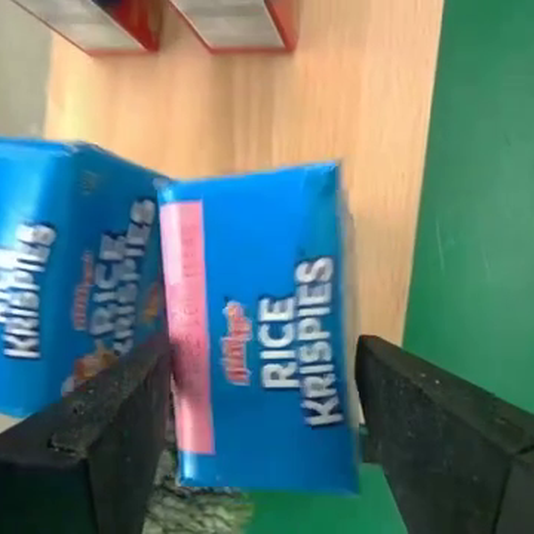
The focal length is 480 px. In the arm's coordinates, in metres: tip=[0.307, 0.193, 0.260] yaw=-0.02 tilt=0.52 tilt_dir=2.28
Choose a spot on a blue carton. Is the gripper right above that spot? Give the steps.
Blue carton: at (254, 227)
Where the gripper would land: (265, 355)
Gap right in the picture ~ 0.002 m
Gap up in the picture ~ 0.028 m
Picture right, in the arm's axes = (cos(yaw), sin(yaw)) = (cos(-0.02), sin(-0.02)) = (1.000, -0.020)
Picture up, in the arm's axes = (-sin(yaw), cos(yaw)) = (0.020, 1.000)
Move = gap right * picture right + gap up * picture up = 0.002 * (1.000, -0.020) + 0.028 * (0.020, 1.000) = (0.003, 0.028) m
Goal = tip + move = (0.307, 0.193) + (0.003, 0.028) = (0.310, 0.221) m
Distance to move = sqrt(0.003**2 + 0.028**2) = 0.028 m
Lined up (within 0.02 m)? 0.028 >= 0.02, so no
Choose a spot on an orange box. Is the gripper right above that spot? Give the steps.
Orange box: at (238, 24)
Where the gripper would land: (265, 355)
Gap right in the picture ~ -0.031 m
Gap up in the picture ~ 0.122 m
Picture right, in the arm's axes = (cos(yaw), sin(yaw)) = (cos(-0.02), sin(-0.02)) = (1.000, -0.020)
Picture up, in the arm's axes = (-sin(yaw), cos(yaw)) = (0.020, 1.000)
Move = gap right * picture right + gap up * picture up = -0.031 * (1.000, -0.020) + 0.122 * (0.020, 1.000) = (-0.029, 0.123) m
Goal = tip + move = (0.307, 0.193) + (-0.029, 0.123) = (0.278, 0.316) m
Distance to move = sqrt((-0.029)**2 + 0.123**2) = 0.126 m
Lined up (within 0.02 m)? 0.126 >= 0.02, so no
